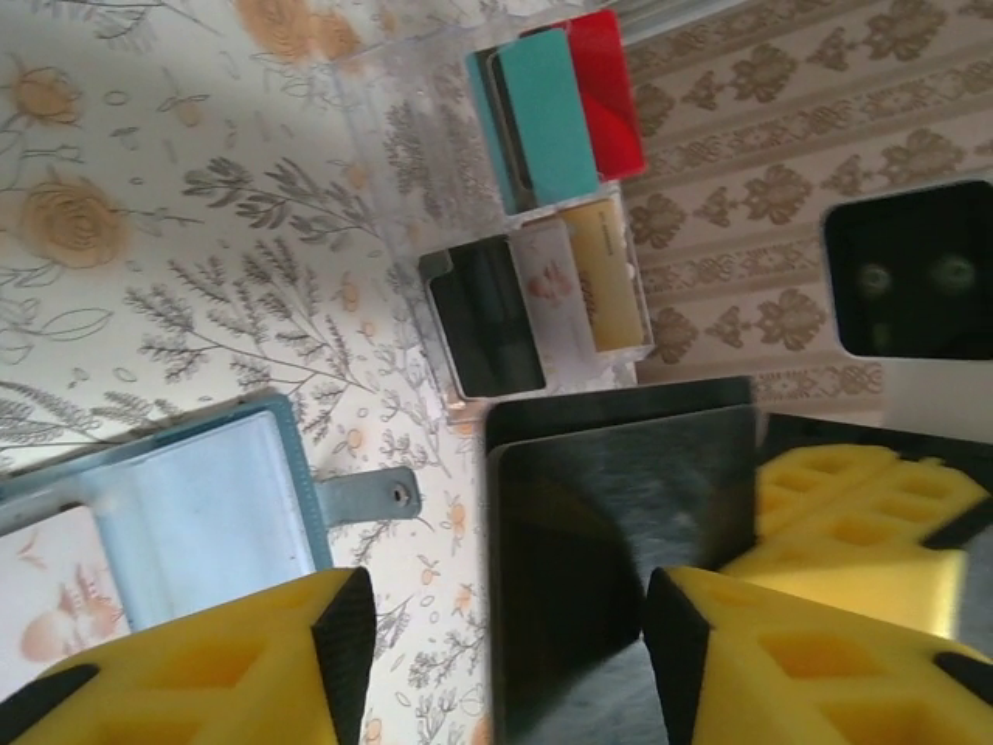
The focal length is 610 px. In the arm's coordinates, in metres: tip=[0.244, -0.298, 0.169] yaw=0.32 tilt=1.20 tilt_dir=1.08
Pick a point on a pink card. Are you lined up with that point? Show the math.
Pink card: at (64, 609)
Going straight down, the gripper lands at: (513, 594)
Error right in the picture ≈ 0.005 m (measured parallel to the ground, though from here the point appears left of the landing spot)
Error up in the picture ≈ -0.010 m
Picture right, in the arm's axes = (cos(yaw), sin(yaw)) = (cos(0.32), sin(0.32)) = (0.949, 0.315)
Picture up, in the arm's axes = (-sin(yaw), cos(yaw)) = (-0.315, 0.949)
Move = error right × picture right + error up × picture up = 0.005 × (0.949, 0.315) + (-0.010) × (-0.315, 0.949) = (0.008, -0.008) m
Target = tip + move = (0.244, -0.298) + (0.008, -0.008) = (0.252, -0.306) m
Distance to move = √(0.008² + (-0.008)²) = 0.011 m
Lined up (within 0.02 m)? 0.011 < 0.02, so yes
